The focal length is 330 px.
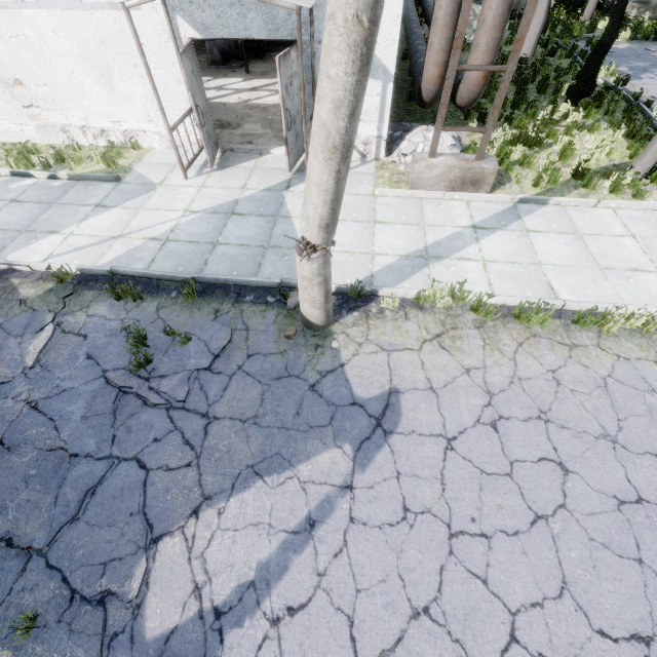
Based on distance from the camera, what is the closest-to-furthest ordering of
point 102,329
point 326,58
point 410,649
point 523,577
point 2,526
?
point 326,58
point 410,649
point 523,577
point 2,526
point 102,329

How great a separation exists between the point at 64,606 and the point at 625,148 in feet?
45.3

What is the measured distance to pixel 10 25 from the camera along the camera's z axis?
709 centimetres

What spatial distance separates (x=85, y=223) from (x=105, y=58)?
156 inches

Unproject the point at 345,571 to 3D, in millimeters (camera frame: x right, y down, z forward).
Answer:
(164, 2357, 3189)

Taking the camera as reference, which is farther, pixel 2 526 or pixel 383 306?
pixel 383 306

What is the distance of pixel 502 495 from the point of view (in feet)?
11.8

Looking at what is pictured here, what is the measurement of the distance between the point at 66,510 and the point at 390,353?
4.20m

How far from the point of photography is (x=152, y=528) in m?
3.42

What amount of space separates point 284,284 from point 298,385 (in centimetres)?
188

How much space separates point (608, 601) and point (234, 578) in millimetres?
3496

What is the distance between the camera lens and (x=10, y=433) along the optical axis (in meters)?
4.05

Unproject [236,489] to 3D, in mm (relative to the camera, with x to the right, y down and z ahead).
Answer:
(-1020, 1783, 3646)

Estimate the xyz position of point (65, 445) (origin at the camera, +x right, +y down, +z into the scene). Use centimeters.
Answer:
(-317, 140, 396)

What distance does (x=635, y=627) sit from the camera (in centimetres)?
293

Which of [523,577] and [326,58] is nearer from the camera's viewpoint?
[326,58]

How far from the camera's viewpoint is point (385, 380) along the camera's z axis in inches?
176

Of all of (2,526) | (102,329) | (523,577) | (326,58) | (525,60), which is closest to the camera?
(326,58)

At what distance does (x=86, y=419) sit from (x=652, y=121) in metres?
15.1

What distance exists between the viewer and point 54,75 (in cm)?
775

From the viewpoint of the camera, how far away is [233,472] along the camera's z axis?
12.3 feet

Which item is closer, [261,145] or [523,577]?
[523,577]

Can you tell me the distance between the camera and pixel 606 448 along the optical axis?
3895 millimetres
